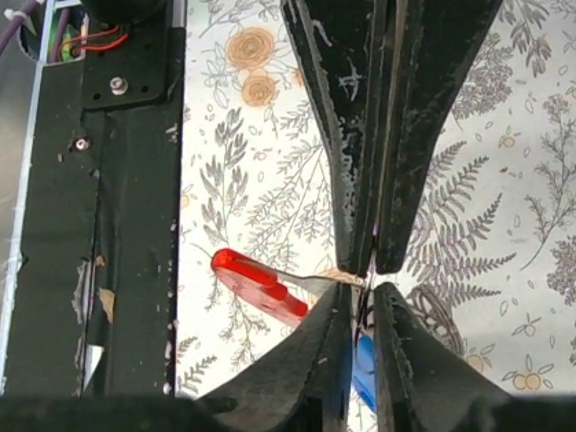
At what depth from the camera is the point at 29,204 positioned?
479 millimetres

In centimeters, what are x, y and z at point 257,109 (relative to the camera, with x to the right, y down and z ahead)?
(-2.1, -8.1, 46.2)

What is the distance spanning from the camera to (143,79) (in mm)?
489

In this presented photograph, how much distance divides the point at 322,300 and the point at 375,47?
0.175 ft

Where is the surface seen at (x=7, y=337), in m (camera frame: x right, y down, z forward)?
(-0.196, 0.086, 0.446)

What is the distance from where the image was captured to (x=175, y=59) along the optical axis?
1.627 ft

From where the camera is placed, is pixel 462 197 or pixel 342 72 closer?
pixel 342 72

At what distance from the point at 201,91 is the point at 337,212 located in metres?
0.37

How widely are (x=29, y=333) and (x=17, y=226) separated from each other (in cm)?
8.6

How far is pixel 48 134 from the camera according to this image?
0.50 meters

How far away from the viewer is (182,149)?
46.8 cm

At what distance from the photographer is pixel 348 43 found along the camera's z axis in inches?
4.35

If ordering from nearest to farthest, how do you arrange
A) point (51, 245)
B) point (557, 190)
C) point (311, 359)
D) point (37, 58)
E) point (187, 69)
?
point (311, 359) → point (557, 190) → point (51, 245) → point (187, 69) → point (37, 58)

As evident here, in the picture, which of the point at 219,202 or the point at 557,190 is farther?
the point at 219,202

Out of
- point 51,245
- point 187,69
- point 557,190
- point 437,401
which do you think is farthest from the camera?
point 187,69

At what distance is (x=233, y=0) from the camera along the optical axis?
0.51 metres

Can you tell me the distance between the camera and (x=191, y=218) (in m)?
0.44

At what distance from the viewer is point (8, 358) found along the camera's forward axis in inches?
17.28

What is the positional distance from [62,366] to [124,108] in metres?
0.20

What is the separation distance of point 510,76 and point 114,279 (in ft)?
1.06

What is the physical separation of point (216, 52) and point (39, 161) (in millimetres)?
162

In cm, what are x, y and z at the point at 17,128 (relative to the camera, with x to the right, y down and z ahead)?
(-21.6, -7.0, 51.1)

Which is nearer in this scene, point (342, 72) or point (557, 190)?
point (342, 72)
